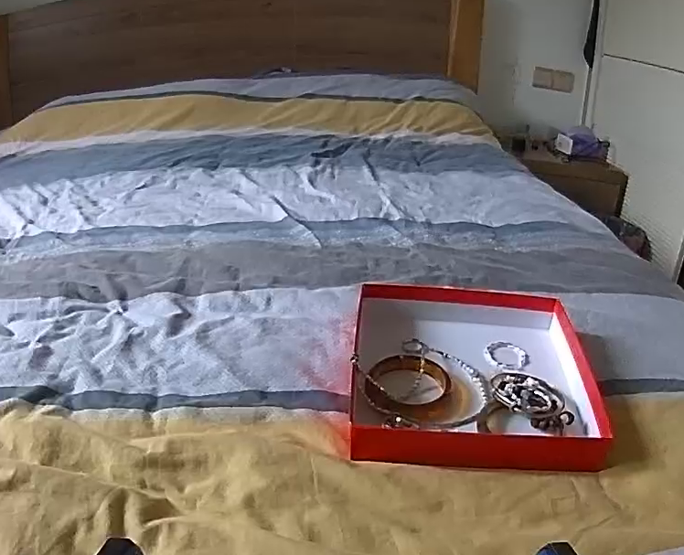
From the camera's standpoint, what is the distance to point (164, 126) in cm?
151.4

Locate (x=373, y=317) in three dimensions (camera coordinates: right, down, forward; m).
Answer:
(0.032, 0.040, 0.569)

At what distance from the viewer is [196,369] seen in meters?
0.49

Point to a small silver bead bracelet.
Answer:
(506, 352)

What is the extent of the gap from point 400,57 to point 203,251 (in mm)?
1469

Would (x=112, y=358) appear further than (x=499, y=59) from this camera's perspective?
No

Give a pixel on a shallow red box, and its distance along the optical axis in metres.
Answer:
(473, 450), 0.387 metres

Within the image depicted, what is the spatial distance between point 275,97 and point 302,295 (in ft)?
3.88

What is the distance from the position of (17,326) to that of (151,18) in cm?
162.3

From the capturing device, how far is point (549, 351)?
532mm

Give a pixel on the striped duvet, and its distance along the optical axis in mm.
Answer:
[105,338], 541 mm

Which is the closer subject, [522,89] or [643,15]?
[643,15]

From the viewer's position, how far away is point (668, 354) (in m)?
0.54

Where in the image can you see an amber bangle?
(415, 389)

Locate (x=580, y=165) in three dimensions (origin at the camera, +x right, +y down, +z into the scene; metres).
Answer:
(0.817, -0.421, 1.826)

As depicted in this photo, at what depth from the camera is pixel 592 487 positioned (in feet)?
1.21

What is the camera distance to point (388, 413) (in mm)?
441

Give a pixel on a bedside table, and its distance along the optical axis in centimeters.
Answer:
(571, 165), 182.1 centimeters

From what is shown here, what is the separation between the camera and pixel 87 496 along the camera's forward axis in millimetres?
344

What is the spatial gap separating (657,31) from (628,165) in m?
0.51

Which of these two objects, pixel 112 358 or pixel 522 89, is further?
pixel 522 89

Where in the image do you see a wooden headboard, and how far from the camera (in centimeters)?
[224, 38], 185.4 centimeters

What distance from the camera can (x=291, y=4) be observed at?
1.83 m
